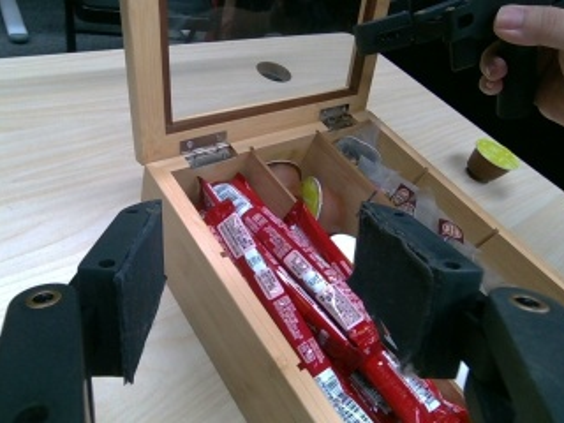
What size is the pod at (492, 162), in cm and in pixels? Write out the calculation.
Actual size ~ 5.0 cm
Endpoints: (483, 182), (501, 145)
Size in pixels = sqrt((501 - 483)**2 + (182 - 145)**2) = 41 px
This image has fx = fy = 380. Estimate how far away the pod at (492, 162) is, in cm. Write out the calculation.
Distance from the camera = focal length * actual size / size in pixels = 380 * 5.0 / 41 = 46.3 cm
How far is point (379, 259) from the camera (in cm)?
9.2
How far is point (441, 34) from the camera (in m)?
0.264
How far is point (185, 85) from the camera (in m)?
0.243
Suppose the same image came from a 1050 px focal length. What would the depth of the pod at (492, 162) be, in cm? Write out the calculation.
Distance from the camera = focal length * actual size / size in pixels = 1050 * 5.0 / 41 = 128.0 cm
